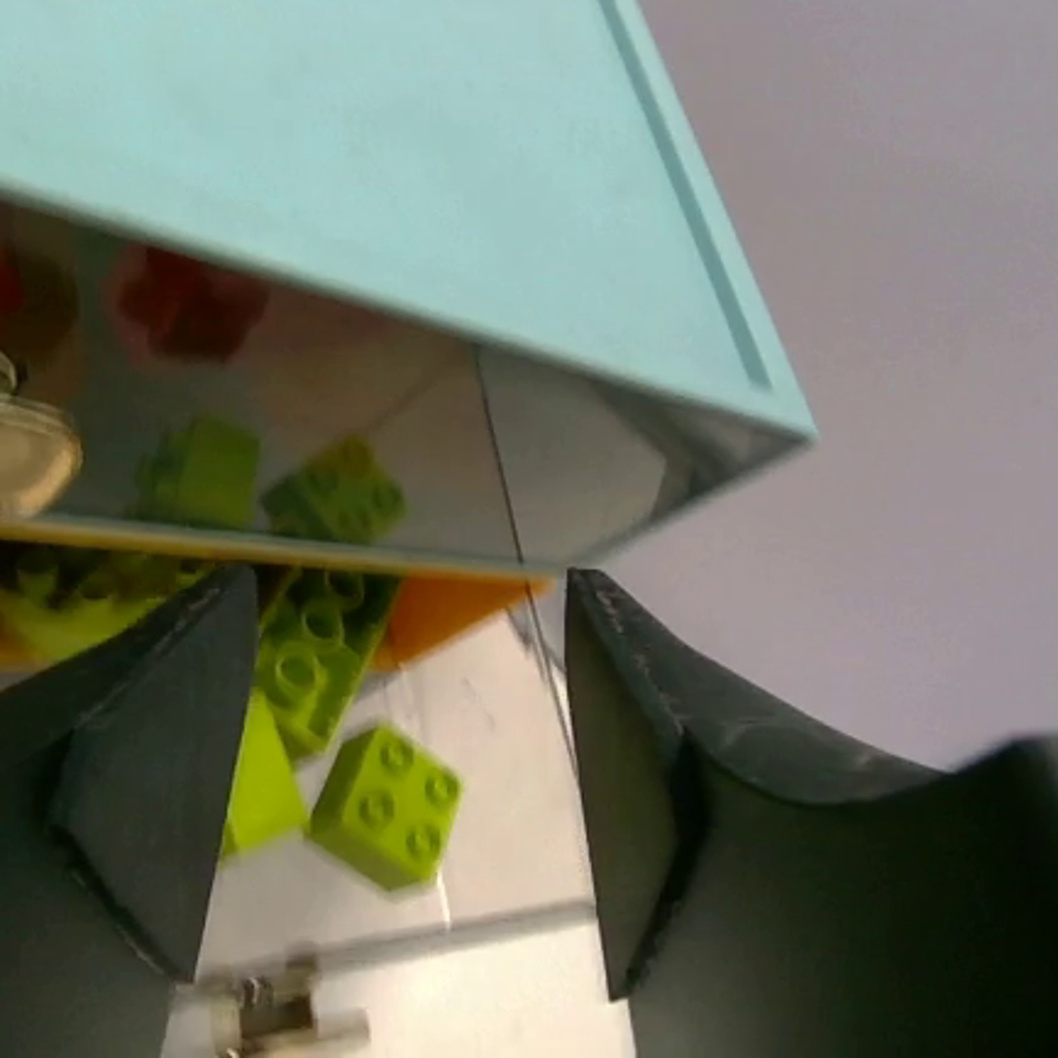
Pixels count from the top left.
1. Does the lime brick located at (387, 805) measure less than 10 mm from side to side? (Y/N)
N
